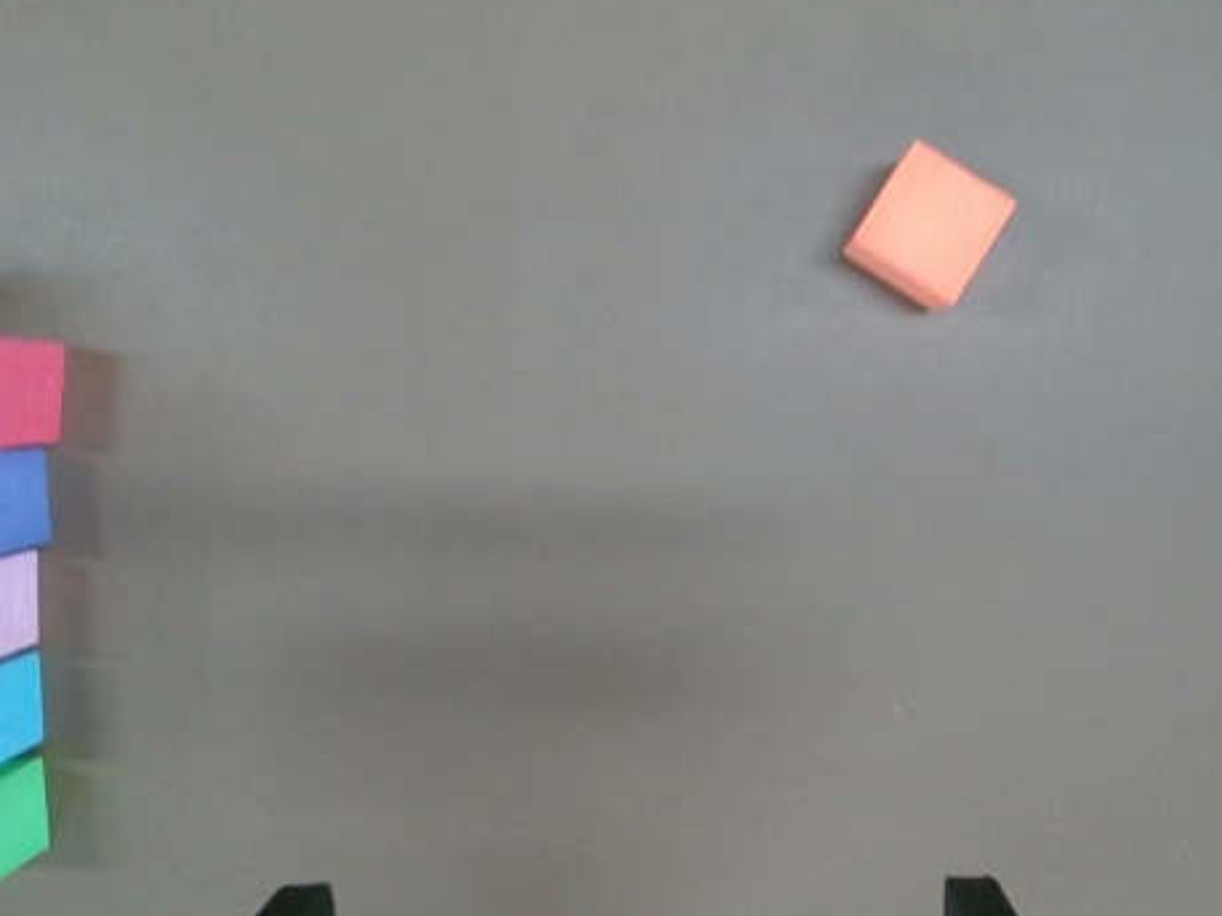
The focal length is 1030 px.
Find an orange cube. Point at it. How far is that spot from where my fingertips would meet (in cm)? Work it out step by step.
Where the fingertips would meet: at (641, 898), depth ≈ 16.4 cm
Orange cube: at (935, 219), depth ≈ 52.6 cm
Ahead = object depth − fingertip depth = 52.6 − 16.4 = 36.2 cm
Right of the fingertips ≈ 12.7 cm
Down from the fingertips ≈ -21.5 cm
Total distance = √(ahead² + right² + down²) = √(36.2² + 12.7² + (-21.5)²) = 44.0 cm
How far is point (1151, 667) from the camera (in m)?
0.616
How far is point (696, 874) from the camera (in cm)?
64.8
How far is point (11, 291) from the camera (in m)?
0.611
